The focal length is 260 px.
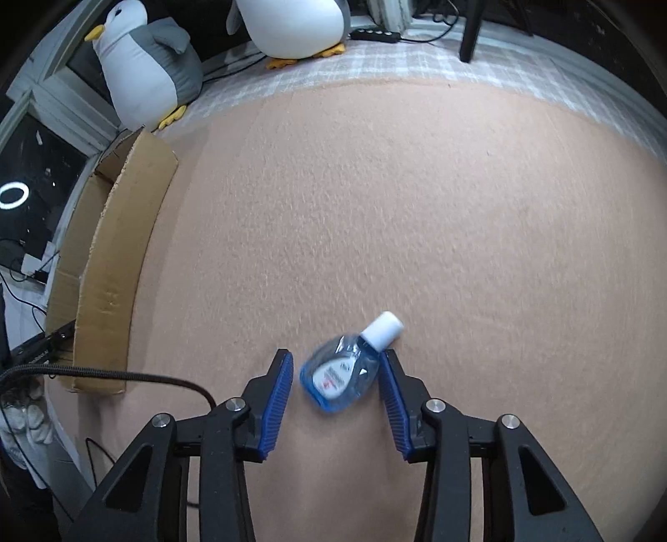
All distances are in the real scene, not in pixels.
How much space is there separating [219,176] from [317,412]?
201 millimetres

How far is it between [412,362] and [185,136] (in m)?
0.34

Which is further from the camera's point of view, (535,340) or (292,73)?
(292,73)

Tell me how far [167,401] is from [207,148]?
0.794 ft

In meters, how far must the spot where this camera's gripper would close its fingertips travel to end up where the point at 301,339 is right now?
0.02

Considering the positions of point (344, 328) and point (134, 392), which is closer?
point (344, 328)

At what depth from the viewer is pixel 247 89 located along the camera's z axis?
0.782 ft

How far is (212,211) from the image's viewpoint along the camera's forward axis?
18.5 cm

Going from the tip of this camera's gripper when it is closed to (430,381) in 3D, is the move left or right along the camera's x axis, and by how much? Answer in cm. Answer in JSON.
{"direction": "right", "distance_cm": 4.7}

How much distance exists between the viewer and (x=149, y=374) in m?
0.17

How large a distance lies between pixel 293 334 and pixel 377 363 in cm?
5.0

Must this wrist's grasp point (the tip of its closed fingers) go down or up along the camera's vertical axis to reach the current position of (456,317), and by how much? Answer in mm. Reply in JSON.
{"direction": "up", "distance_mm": 23}

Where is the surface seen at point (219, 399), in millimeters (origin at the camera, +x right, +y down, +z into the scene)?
(-74, 70, 144)

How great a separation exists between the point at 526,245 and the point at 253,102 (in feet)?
0.95

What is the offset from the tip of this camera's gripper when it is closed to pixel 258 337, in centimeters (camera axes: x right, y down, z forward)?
(-4.6, -0.8, 1.8)

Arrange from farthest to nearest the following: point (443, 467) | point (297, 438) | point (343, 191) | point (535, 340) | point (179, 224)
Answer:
1. point (179, 224)
2. point (343, 191)
3. point (297, 438)
4. point (535, 340)
5. point (443, 467)

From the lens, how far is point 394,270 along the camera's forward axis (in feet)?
0.45

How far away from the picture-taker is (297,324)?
0.14 meters

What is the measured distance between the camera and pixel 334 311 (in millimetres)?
139

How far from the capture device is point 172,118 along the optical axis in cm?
27.4

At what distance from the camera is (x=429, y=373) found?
0.387 feet

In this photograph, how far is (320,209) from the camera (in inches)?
6.19

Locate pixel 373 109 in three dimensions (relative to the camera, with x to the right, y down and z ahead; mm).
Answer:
(32, -146, 170)

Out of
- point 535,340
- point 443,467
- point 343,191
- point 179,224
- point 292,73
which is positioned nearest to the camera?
point 443,467

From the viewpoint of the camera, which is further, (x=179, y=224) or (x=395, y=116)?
(x=179, y=224)

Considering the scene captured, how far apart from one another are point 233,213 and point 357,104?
13.8 cm

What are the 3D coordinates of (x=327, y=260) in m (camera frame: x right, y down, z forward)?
(-0.004, -0.017, 0.147)
